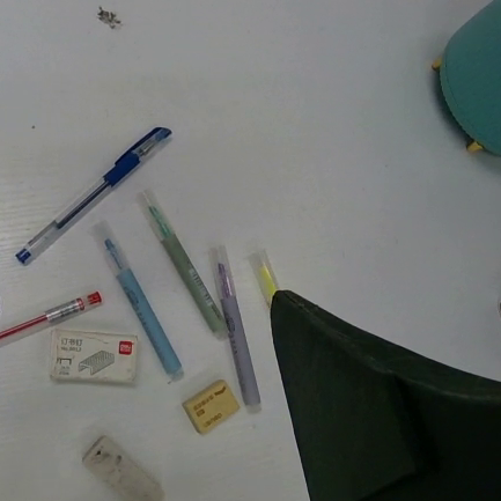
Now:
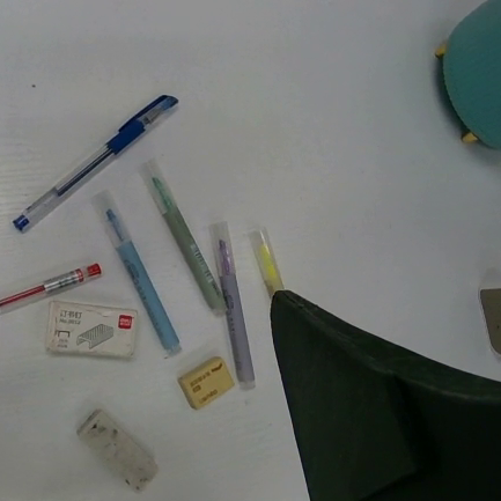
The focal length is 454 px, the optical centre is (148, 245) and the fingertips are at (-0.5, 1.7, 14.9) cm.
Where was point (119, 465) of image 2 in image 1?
[124, 492]
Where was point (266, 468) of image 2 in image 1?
[277, 494]
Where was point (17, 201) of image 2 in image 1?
[20, 236]
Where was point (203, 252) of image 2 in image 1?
[202, 276]
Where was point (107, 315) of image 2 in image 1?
[107, 341]
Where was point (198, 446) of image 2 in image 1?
[205, 471]
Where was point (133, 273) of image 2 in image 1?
[133, 300]
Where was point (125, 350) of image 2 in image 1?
[126, 375]
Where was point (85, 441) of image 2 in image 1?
[89, 467]
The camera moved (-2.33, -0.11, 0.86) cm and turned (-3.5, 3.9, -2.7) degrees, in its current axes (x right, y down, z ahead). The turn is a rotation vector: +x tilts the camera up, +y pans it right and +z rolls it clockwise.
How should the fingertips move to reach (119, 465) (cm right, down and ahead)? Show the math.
Same point in image 1: (124, 492)
Lens distortion: small
Without the rotation = (124, 492) rotated by (3.5, -3.9, 2.7) degrees = (83, 457)
Parallax in x = 83 - 119 = -36 px
Pixels from centre = 83 - 148 = -65 px
Depth = (focal length × move right - pixels from centre × move ahead) / parallax = (454 × (-2.33) - (-65) × 0.86) / (-36) = (-1057.82 - (-55.9)) / (-36) = -1001.92 / (-36) = 27.8 cm
Right of the camera = (x - centre x) × depth / focal length = (119 - 148) × 27.8 / 454 = -1.8 cm
Down from the camera = (y - centre y) × depth / focal length = (465 - 245) × 27.8 / 454 = 13.5 cm
Offset = (right, down, depth) - fingertips = (-1.8, 13.5, 27.8) - (-0.5, 1.7, 14.9) = (-1.3, 11.8, 12.9) cm
Would the fingertips close on that exact spot? no
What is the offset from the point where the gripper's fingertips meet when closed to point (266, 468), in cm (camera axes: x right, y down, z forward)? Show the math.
Same point in image 1: (277, 494)
Lens distortion: small
Without the rotation = (277, 494) rotated by (3.5, -3.9, 2.7) degrees = (230, 460)
Parallax in x = 230 - 266 = -36 px
Pixels from centre = 230 - 148 = 82 px
Depth = (focal length × move right - pixels from centre × move ahead) / parallax = (454 × (-2.33) - 82 × 0.86) / (-36) = (-1057.82 - 70.52) / (-36) = -1128.34 / (-36) = 31.3 cm
Right of the camera ≈ 8.3 cm
Down from the camera ≈ 15.6 cm
Offset = (right, down, depth) - fingertips = (8.3, 15.6, 31.3) - (-0.5, 1.7, 14.9) = (8.8, 13.9, 16.4) cm
Would the fingertips close on that exact spot? no
